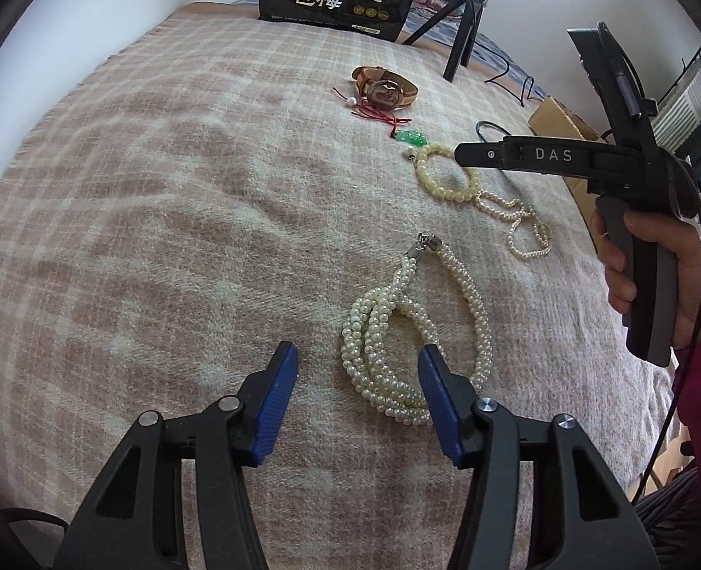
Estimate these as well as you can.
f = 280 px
The distance between the lens and the spot at (490, 160) is 17cm.
Checking the spot at (275, 239) against the spot at (467, 240), the one with less depth is the spot at (275, 239).
The depth of the spot at (237, 185) exceeds that of the spot at (367, 483) by 4cm.
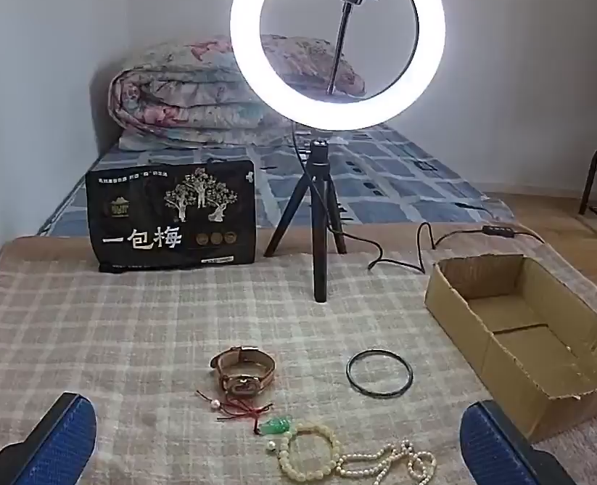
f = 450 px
The distance between the lens and the checked blanket at (126, 324) is 49cm.
Checking the watch at (242, 372) against the black printed bag at (170, 219), the one with less depth is the watch.
The depth of the tripod at (319, 223) exceeds that of the green charm at (249, 413) by 19cm.
